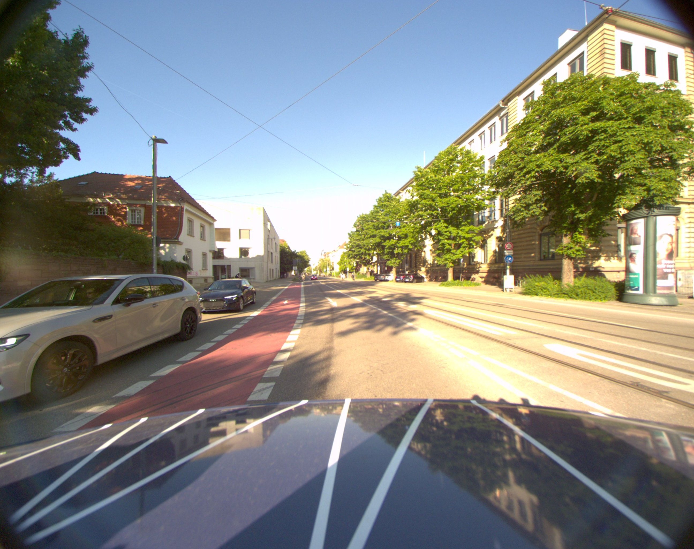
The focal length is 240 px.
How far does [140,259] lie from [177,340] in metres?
12.6

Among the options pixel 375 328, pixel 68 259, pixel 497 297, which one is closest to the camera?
pixel 375 328

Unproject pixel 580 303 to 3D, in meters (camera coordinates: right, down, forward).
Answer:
(12.28, 1.39, 12.91)

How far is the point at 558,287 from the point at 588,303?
2330mm

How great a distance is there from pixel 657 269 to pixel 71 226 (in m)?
27.2

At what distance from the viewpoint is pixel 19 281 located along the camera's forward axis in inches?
339

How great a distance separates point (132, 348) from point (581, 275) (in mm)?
25710

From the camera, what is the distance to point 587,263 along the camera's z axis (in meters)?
18.1

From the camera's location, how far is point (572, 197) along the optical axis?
13308 millimetres

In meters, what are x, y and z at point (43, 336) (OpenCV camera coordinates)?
(-3.87, 0.75, 3.10)

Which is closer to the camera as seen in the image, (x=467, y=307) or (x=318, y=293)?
(x=467, y=307)

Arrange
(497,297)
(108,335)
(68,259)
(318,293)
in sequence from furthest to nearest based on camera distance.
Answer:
1. (318,293)
2. (497,297)
3. (68,259)
4. (108,335)

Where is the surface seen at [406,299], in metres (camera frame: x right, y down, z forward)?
(3.50, 1.34, 14.79)

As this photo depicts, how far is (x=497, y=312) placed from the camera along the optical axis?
32.7 ft

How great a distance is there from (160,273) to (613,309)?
26.1 m

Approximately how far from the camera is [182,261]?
22083 mm

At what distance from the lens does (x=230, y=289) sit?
512 inches

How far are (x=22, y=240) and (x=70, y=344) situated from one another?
42.9ft

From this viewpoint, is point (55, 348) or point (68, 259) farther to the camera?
point (68, 259)

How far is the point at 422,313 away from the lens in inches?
392

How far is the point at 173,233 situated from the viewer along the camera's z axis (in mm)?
20918

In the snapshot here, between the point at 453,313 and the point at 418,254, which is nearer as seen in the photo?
the point at 453,313

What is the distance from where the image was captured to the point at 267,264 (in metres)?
47.6
